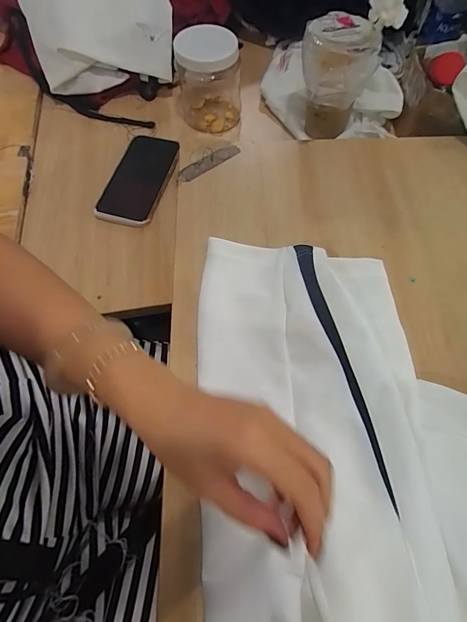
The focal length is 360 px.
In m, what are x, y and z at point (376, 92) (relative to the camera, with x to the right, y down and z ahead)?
(0.251, -0.387, 0.565)

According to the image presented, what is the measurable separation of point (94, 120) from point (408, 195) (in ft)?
1.68

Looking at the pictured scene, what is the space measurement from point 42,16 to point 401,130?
0.59 m

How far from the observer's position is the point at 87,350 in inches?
11.38

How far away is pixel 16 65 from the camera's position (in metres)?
0.61

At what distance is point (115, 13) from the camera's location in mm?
503

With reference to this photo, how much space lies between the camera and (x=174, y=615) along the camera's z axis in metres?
0.31

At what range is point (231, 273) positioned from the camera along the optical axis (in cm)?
40.0

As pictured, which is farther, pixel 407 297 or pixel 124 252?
pixel 124 252

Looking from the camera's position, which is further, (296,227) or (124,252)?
(124,252)

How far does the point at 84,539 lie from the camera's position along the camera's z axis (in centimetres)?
39.9

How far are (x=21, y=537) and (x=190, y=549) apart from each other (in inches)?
5.30

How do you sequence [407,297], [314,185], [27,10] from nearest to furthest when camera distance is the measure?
[407,297], [314,185], [27,10]

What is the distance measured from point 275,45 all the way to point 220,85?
7.02 inches

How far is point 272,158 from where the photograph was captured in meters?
0.49

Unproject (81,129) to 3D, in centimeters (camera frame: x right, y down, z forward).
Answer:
(-24.3, -30.1, 57.2)

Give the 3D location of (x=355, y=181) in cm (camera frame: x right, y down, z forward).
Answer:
(17.0, -18.2, 46.2)

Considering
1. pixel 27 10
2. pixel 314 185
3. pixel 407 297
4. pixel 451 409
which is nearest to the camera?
pixel 451 409

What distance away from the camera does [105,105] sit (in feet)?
1.94

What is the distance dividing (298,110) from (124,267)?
1.264 feet

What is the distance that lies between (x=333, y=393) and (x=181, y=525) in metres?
0.17

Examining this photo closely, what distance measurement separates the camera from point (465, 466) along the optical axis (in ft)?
1.05

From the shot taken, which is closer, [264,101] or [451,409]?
[451,409]
